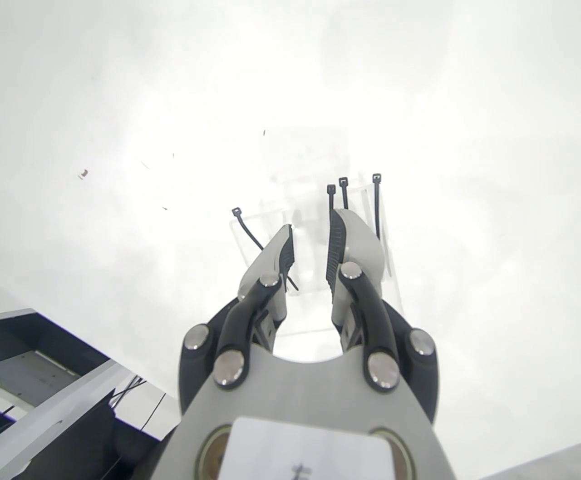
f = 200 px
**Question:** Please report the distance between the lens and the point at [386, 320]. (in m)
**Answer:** 0.069

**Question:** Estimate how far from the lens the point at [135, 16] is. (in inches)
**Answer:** 5.2

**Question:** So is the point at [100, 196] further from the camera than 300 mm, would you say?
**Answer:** No.

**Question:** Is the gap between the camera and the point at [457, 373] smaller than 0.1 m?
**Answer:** No.

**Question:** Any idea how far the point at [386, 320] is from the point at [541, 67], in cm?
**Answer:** 17.3

